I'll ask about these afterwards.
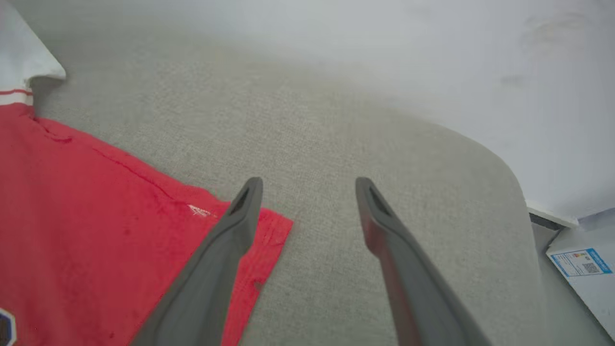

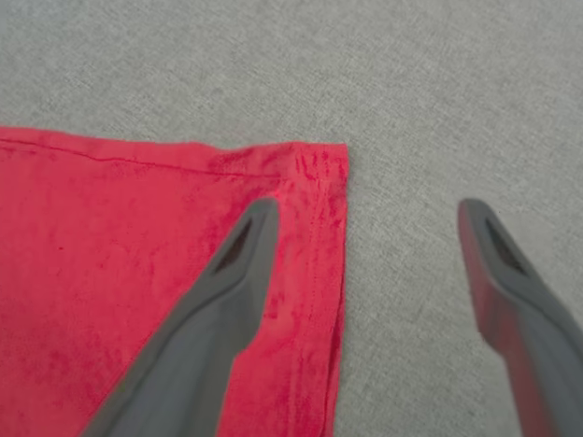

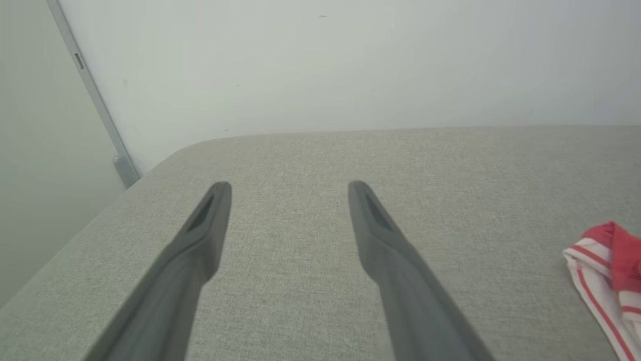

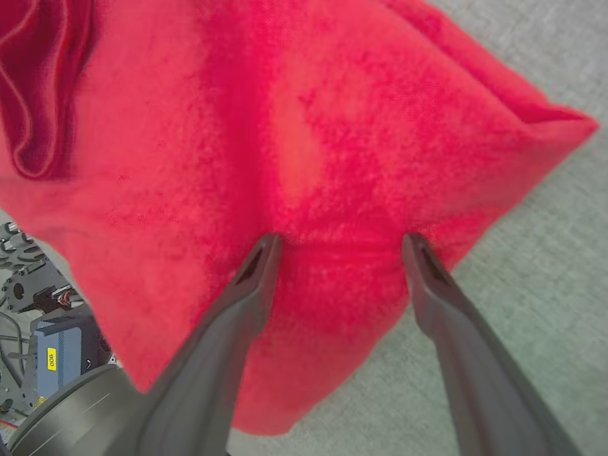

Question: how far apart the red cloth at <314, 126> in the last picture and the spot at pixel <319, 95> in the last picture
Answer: 0.010 metres

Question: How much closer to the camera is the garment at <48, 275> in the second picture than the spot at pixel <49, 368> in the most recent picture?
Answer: 0.230 metres

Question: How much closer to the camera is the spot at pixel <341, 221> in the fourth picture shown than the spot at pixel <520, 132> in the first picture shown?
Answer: 0.378 metres

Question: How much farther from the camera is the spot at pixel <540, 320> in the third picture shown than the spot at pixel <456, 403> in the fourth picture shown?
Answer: 0.133 metres

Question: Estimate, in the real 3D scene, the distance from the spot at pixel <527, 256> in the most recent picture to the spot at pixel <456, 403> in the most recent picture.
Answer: 0.052 metres

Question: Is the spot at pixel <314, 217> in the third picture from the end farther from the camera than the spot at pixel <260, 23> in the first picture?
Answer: No

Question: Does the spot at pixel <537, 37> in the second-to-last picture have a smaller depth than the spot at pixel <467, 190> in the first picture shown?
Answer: No

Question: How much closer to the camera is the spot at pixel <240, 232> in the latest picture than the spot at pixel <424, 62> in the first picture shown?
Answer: 0.320 metres

